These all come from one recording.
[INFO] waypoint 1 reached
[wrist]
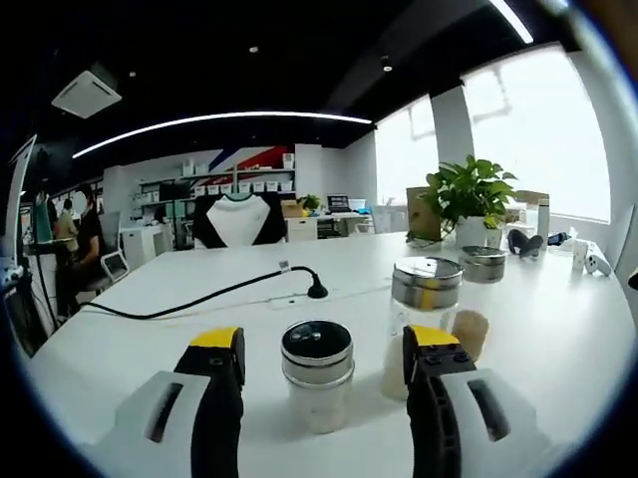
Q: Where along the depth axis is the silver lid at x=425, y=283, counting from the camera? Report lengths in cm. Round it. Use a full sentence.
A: Relative to the camera, the silver lid at x=425, y=283 sits at a depth of 12 centimetres.
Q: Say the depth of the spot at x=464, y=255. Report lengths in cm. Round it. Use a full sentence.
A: The spot at x=464, y=255 has a depth from the camera of 17 centimetres.
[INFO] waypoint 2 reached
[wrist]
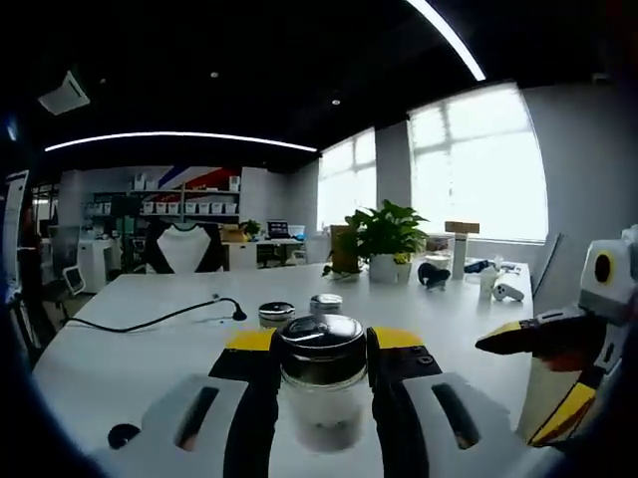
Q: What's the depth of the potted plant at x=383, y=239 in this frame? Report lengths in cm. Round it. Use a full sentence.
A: Relative to the camera, the potted plant at x=383, y=239 sits at a depth of 87 centimetres.
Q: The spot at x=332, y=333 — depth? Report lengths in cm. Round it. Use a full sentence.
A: The spot at x=332, y=333 has a depth from the camera of 9 centimetres.
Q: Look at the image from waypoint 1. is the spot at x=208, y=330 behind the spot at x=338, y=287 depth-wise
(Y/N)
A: N
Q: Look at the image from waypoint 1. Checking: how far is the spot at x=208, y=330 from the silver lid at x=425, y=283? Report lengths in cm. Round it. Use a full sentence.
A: From the spot at x=208, y=330 to the silver lid at x=425, y=283 it is 28 centimetres.
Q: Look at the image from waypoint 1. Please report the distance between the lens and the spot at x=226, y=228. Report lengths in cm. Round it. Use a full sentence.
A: The distance between the lens and the spot at x=226, y=228 is 92 centimetres.
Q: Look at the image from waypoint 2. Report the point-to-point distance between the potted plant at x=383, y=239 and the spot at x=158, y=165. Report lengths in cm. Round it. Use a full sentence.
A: The vector from the potted plant at x=383, y=239 to the spot at x=158, y=165 has a length of 542 centimetres.
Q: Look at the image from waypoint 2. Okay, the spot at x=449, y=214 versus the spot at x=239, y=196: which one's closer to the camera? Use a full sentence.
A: Between the spot at x=449, y=214 and the spot at x=239, y=196, the one closer to the camera is the spot at x=449, y=214.
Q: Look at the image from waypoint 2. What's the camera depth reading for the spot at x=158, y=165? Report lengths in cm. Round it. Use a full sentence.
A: The estimated depth of the spot at x=158, y=165 from the camera is 366 centimetres.
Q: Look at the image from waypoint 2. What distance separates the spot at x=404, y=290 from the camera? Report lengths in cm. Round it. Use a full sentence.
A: The spot at x=404, y=290 lies at roughly 76 centimetres from the camera.
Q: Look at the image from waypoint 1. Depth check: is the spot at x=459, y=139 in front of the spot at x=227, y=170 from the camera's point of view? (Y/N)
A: Y
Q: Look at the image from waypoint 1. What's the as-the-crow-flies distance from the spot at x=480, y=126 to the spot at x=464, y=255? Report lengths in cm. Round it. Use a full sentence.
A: Between the spot at x=480, y=126 and the spot at x=464, y=255, the distance is 266 centimetres.
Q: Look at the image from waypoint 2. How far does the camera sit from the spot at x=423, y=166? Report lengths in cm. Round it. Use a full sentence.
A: Measured from the camera, the spot at x=423, y=166 is 237 centimetres away.
